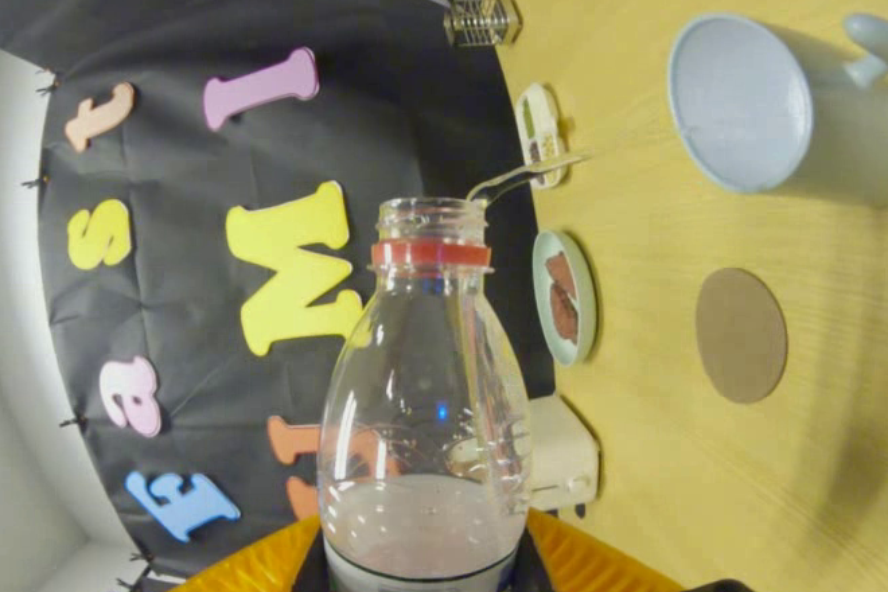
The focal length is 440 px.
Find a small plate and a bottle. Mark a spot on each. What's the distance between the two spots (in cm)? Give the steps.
Small plate: pixel (571, 350), depth ≈ 59.3 cm
Bottle: pixel (428, 444), depth ≈ 9.9 cm
Gap in the image plane ≈ 21.8 cm
Depth gap = 59.3 - 9.9 = 49.4 cm
Straight-line distance = √(gap in the image plane² + depth gap²) = √(21.8² + 49.4²) = 54.0 cm
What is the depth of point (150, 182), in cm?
91.5
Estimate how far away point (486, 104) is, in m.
0.75
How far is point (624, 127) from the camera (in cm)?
35.2
